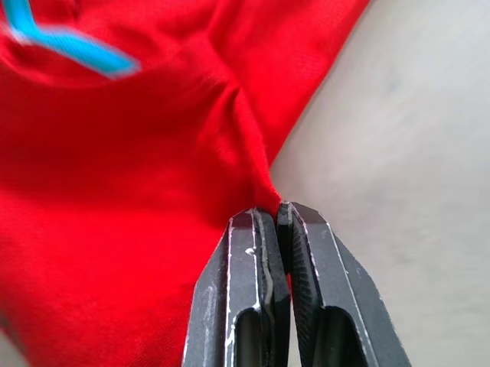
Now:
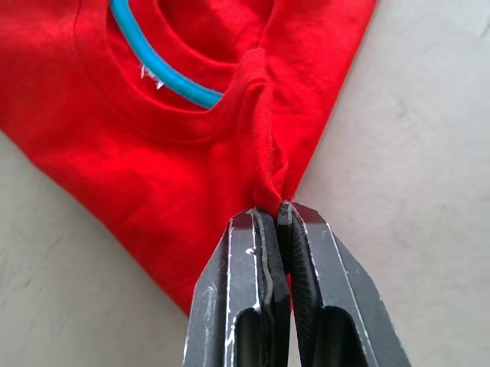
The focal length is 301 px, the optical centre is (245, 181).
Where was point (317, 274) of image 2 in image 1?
on the gripper
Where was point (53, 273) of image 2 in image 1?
out of view
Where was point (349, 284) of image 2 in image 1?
on the gripper
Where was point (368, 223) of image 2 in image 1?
hidden
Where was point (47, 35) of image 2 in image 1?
out of view
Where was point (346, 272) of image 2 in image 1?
on the gripper
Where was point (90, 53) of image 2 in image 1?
out of view
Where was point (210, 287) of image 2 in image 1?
on the gripper
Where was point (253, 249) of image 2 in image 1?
on the gripper
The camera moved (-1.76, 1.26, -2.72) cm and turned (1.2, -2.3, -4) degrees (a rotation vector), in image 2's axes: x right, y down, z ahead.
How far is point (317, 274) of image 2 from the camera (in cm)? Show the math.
In image 1: it moves with the camera, so can't triangulate
Estimated depth ≈ 6.3 cm
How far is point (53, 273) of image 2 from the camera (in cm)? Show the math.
In image 1: out of view, so can't triangulate
Estimated depth ≈ 12.9 cm
